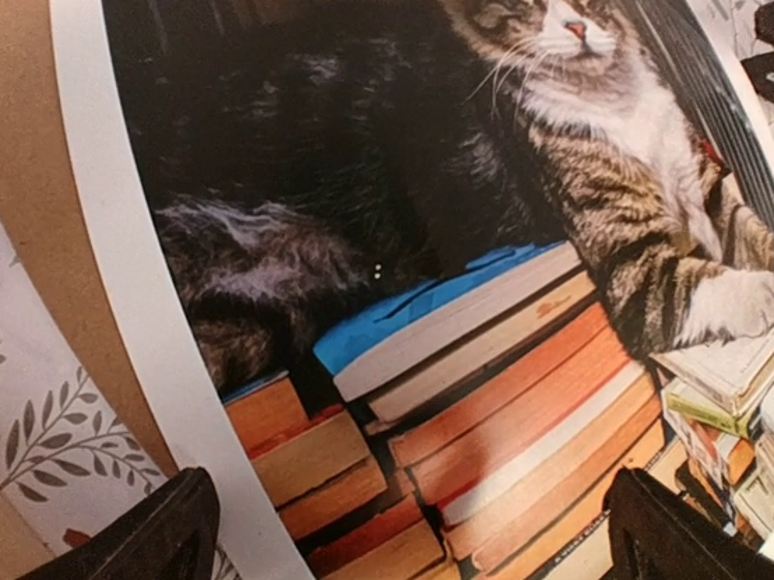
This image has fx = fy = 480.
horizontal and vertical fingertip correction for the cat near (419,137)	right: 0.1 in / up: 2.4 in
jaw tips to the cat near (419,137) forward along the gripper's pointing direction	2.8 in
